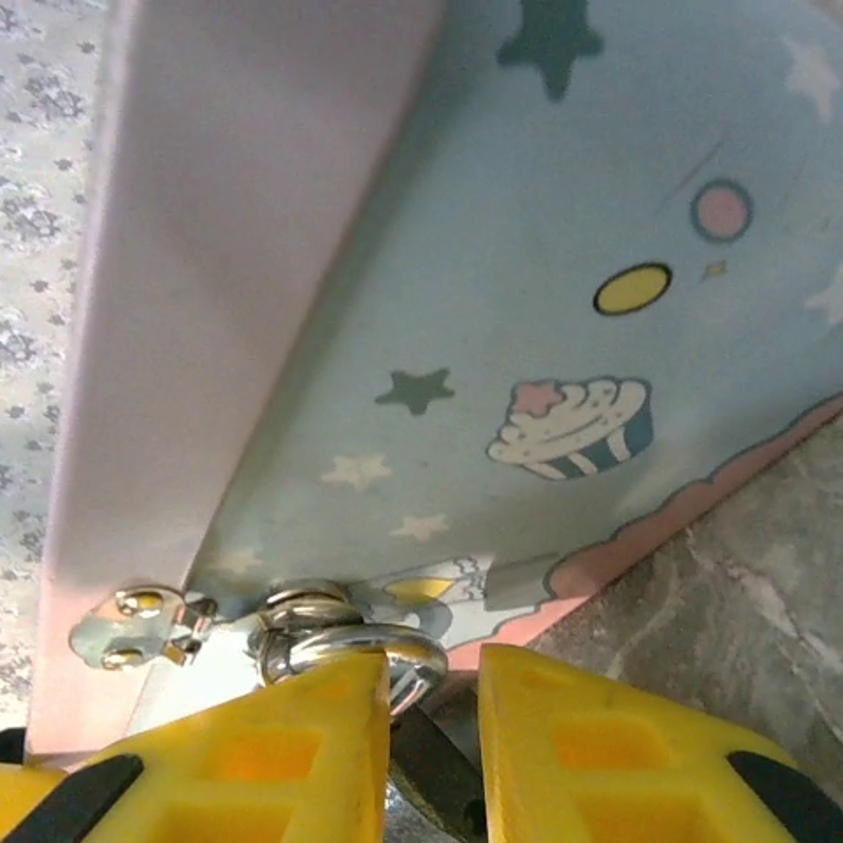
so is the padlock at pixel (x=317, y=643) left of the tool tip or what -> yes
